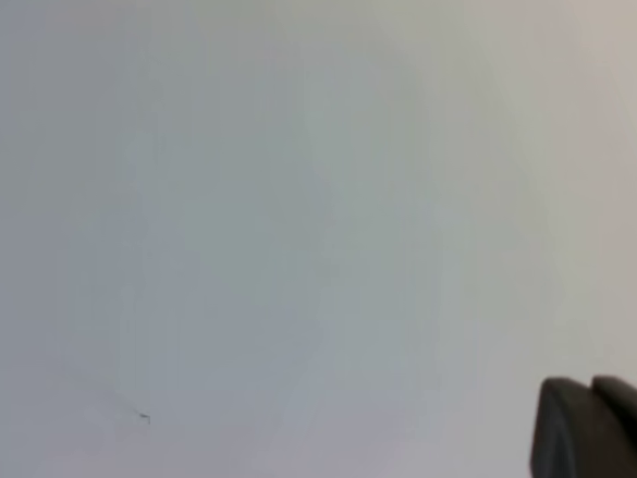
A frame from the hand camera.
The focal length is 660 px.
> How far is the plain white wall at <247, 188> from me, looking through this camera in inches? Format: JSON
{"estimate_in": 23.5}
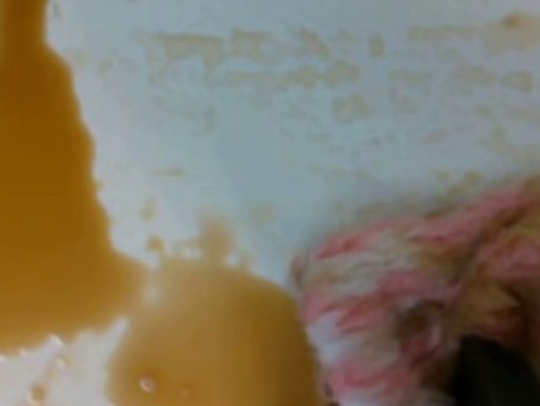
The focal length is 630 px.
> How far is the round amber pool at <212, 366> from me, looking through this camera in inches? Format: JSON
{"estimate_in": 5.5}
